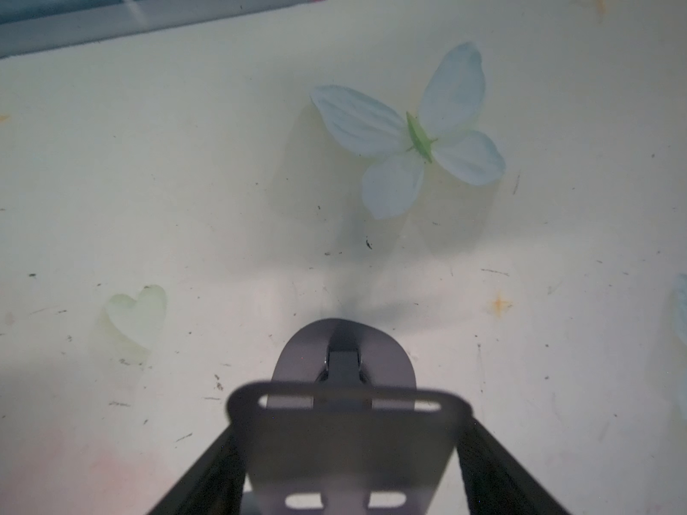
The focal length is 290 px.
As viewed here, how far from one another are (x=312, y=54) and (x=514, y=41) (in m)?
0.126

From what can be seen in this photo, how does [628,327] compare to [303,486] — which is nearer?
[303,486]

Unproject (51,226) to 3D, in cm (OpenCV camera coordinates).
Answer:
(-16.7, -1.6, 16.7)

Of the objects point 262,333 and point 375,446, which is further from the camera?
point 262,333

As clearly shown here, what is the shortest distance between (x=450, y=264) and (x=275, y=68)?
152 millimetres

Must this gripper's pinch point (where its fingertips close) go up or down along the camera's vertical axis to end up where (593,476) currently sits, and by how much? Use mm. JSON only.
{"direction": "down", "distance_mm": 69}

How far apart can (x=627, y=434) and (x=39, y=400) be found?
0.345m

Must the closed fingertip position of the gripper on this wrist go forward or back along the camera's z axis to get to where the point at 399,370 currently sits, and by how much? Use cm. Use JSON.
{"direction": "forward", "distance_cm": 7.5}

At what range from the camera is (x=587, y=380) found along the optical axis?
6.80 inches

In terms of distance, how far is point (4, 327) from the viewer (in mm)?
163

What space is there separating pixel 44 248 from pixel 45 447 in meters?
0.104

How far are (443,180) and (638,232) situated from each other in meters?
0.127

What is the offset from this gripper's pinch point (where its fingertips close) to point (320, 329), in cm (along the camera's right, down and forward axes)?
(-1.5, -1.4, 7.5)

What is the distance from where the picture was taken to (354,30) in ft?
0.595

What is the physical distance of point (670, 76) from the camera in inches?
7.36

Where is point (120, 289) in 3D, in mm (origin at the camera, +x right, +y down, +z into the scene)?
(-128, 18, 166)

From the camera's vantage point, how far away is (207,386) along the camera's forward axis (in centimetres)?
16.4

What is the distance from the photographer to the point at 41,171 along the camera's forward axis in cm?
16.9

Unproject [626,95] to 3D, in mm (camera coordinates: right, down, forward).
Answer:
(179, -95, 185)

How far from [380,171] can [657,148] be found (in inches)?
6.97

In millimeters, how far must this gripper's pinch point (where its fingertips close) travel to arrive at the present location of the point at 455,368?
101

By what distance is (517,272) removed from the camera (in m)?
0.176

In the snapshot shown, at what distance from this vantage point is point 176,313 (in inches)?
6.56

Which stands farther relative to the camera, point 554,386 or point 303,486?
point 554,386

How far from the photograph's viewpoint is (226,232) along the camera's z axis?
17.1 centimetres
